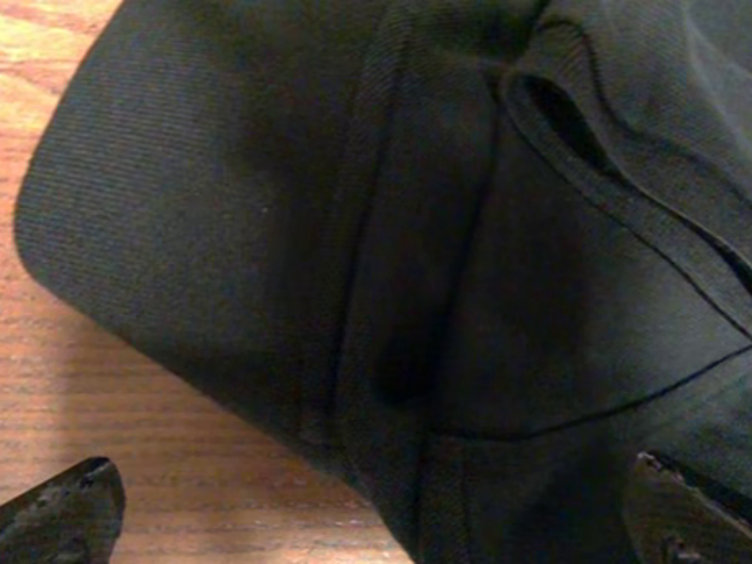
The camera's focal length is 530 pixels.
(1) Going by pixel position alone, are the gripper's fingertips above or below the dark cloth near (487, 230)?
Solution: In the 2D image, the gripper's fingertips are below the dark cloth near (487, 230).
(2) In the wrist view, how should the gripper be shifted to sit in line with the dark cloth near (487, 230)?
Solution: Adjust 2.3 centimeters to the right and 3.7 centimeters up.
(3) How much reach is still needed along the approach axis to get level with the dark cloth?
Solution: Approx. 3.1 centimeters.
